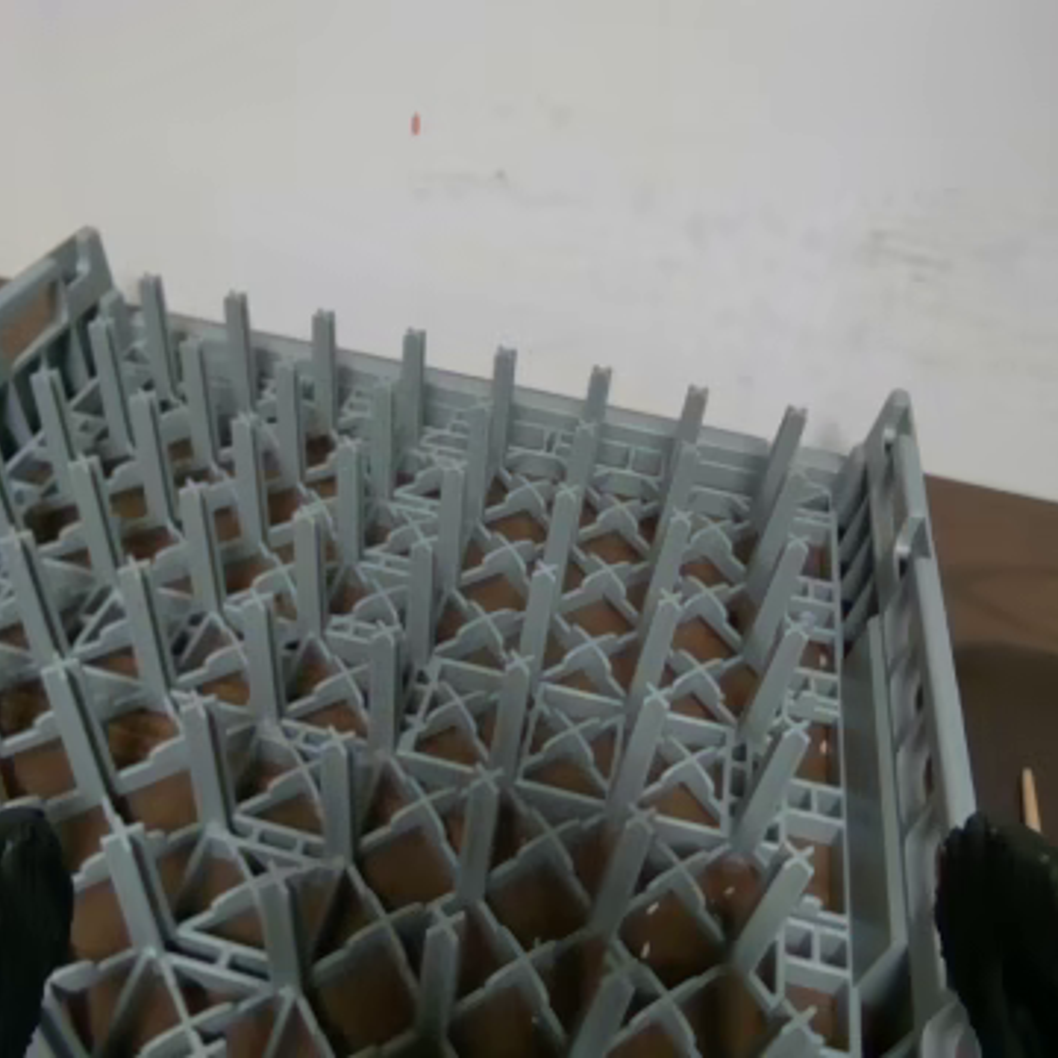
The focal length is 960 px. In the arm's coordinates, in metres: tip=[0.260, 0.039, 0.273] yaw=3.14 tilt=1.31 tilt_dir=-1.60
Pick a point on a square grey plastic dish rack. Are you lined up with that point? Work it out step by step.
Square grey plastic dish rack: at (424, 648)
Where the gripper would land if lowered straight down: below the picture
Gap right in the picture ≈ -0.006 m
Gap up in the picture ≈ 0.257 m
Picture right, in the arm's axes = (cos(yaw), sin(yaw)) = (cos(3.14), sin(3.14)) = (-1.000, 0.002)
Picture up, in the arm's axes = (-sin(yaw), cos(yaw)) = (-0.002, -1.000)
Move = gap right × picture right + gap up × picture up = -0.006 × (-1.000, 0.002) + 0.257 × (-0.002, -1.000) = (0.005, -0.257) m
New position = tip + move = (0.260, 0.039) + (0.005, -0.257) = (0.265, -0.218) m
Length of the move = √(0.005² + (-0.257)²) = 0.257 m
Lined up (within 0.02 m)? 0.257 ≥ 0.02, so no
